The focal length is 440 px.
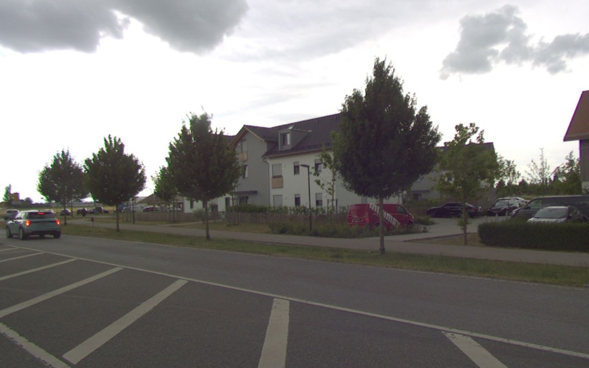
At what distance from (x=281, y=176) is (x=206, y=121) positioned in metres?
17.7

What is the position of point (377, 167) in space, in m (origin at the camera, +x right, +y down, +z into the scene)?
(2.83, -0.55, 14.76)

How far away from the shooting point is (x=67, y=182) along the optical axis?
4129cm

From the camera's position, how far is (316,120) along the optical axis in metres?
44.9

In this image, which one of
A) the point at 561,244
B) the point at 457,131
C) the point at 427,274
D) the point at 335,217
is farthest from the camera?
the point at 335,217

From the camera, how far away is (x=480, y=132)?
20.5 metres

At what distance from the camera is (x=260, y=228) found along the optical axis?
114 ft

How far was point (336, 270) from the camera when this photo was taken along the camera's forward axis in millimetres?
10044

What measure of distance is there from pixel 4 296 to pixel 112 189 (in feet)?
84.4

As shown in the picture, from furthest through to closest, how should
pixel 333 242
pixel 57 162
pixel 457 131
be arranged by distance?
pixel 57 162
pixel 333 242
pixel 457 131

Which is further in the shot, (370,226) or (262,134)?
(262,134)

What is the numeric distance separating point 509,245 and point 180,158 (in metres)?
16.7

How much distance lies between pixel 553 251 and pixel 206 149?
674 inches

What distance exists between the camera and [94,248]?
59.2 feet

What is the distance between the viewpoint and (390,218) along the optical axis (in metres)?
26.8

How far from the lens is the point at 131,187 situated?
108 ft

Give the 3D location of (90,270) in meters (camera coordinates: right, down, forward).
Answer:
(-4.98, 2.08, 11.04)

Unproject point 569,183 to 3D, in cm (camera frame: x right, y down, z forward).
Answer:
(2352, -7, 3583)

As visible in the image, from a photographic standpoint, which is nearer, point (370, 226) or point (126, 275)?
point (126, 275)

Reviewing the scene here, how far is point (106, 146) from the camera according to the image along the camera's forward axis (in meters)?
33.1

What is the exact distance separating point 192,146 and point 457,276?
1727cm

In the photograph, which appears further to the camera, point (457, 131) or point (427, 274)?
point (457, 131)

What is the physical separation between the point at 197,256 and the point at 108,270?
11.0 feet
